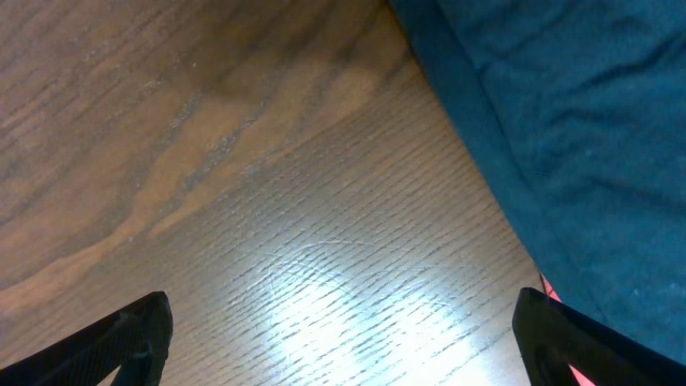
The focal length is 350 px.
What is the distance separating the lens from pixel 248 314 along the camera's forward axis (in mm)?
198

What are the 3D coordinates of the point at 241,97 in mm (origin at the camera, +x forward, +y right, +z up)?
(174, -49, 47)

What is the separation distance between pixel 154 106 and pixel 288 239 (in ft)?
0.317

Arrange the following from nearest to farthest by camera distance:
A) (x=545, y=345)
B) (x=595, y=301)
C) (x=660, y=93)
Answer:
(x=545, y=345)
(x=660, y=93)
(x=595, y=301)

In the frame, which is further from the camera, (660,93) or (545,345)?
(660,93)

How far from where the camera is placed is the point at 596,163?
0.165 meters

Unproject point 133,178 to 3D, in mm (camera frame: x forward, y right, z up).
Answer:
(183, -110, 7)

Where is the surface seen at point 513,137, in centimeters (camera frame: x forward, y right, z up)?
(16.6, 8.4, 2.6)

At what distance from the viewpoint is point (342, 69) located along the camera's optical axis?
0.171m

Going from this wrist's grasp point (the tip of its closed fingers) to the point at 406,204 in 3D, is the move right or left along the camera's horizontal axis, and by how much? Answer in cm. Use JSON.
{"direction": "right", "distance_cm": 3.6}

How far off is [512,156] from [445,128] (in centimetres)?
3.5

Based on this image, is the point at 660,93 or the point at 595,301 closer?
the point at 660,93

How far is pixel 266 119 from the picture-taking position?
17.6 centimetres

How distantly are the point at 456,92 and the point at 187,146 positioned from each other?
5.43 inches

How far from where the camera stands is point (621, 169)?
0.540 feet

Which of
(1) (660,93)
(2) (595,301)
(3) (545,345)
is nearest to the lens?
(3) (545,345)

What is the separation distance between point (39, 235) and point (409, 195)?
20.5 cm

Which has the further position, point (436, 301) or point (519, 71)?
point (436, 301)

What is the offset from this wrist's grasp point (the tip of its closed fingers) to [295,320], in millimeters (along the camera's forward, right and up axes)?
(104, -25, -39)

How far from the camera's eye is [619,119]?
6.35 inches

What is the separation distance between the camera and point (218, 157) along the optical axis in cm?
18.1

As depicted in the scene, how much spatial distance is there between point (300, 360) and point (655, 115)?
221 millimetres

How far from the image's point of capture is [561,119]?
163 millimetres

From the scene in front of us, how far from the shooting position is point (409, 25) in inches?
6.41

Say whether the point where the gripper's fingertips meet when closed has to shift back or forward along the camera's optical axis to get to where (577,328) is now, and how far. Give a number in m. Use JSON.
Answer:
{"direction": "back", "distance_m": 0.024}

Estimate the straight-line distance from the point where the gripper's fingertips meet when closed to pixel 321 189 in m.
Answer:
0.096
